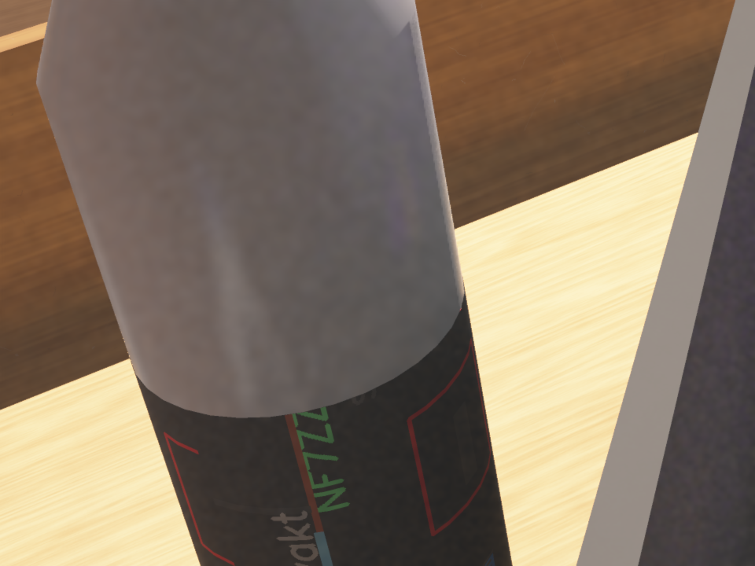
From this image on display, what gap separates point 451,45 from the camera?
2.302 ft

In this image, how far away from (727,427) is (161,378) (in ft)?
0.48

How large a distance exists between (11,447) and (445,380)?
0.32 meters

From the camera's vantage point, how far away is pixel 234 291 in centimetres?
29.7

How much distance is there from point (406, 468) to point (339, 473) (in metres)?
0.02

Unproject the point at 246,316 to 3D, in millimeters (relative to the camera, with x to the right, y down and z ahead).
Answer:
(-29, 7, 301)

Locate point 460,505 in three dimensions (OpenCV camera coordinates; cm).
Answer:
(2.1, 5.8, 35.3)

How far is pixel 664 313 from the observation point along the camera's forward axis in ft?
0.98

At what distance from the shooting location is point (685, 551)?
11.45 inches

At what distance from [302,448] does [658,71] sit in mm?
502

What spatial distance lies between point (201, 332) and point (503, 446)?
250mm

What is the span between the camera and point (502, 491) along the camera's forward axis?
512mm

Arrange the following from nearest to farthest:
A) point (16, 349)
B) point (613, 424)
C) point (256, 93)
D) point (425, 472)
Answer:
point (256, 93)
point (425, 472)
point (613, 424)
point (16, 349)

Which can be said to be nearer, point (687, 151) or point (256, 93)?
point (256, 93)

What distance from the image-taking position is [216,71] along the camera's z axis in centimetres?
27.4

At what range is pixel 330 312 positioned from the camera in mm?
304

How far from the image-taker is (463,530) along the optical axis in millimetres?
357

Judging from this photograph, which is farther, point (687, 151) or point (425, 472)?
point (687, 151)

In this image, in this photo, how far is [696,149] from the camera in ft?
1.17

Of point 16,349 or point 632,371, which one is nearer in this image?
point 632,371

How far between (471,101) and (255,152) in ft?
1.49

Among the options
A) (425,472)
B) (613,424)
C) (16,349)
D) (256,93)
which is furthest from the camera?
(16,349)

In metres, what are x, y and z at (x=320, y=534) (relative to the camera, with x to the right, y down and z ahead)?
(-0.014, 0.062, 0.336)
